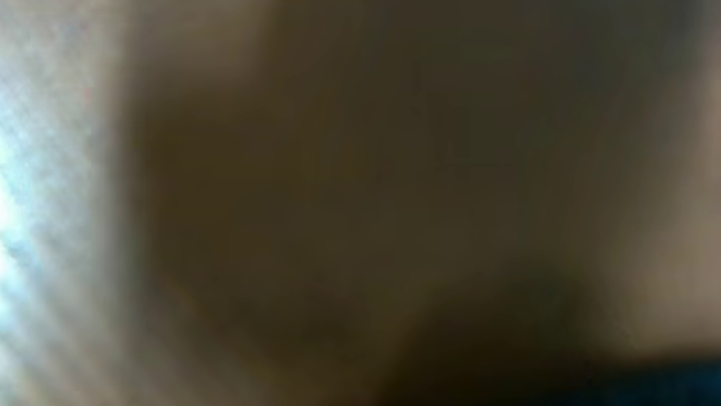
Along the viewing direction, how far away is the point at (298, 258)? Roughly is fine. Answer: Depth: 0.14 meters.
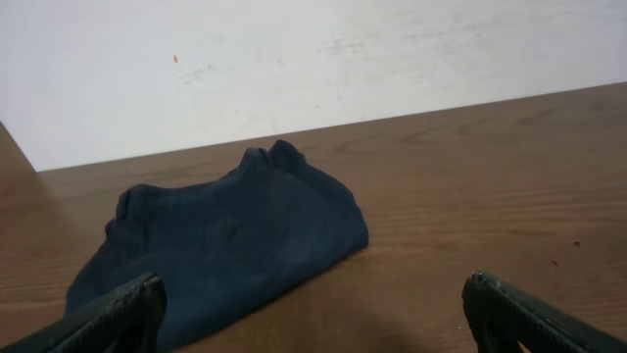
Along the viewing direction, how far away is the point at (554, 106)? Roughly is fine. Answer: Depth: 0.55 meters.
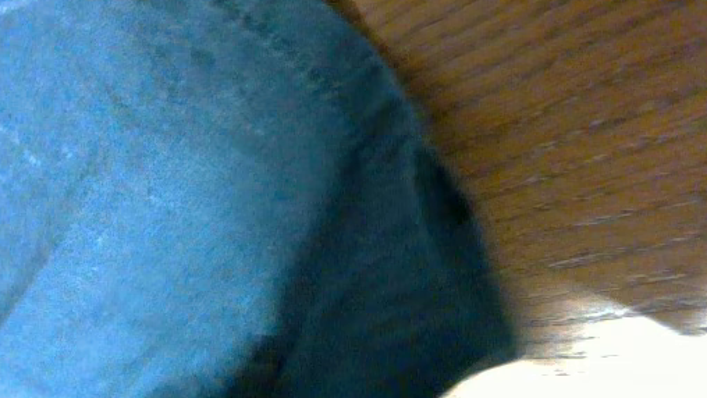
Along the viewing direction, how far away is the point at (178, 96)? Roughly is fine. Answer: Depth: 0.09 meters.
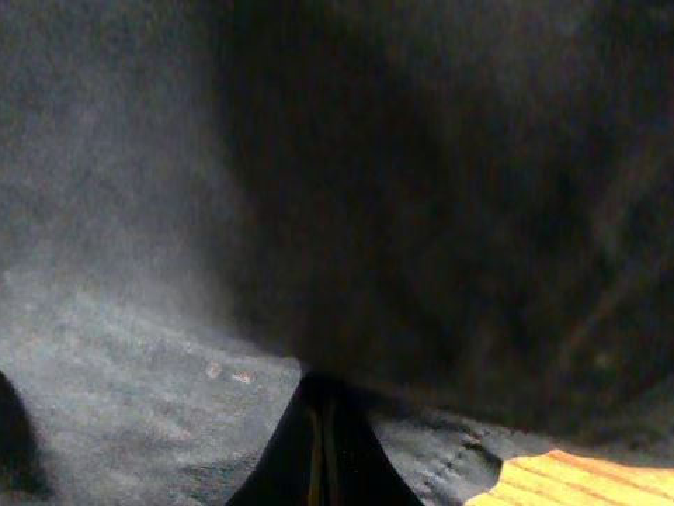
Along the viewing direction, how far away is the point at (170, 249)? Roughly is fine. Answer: Depth: 0.09 meters.
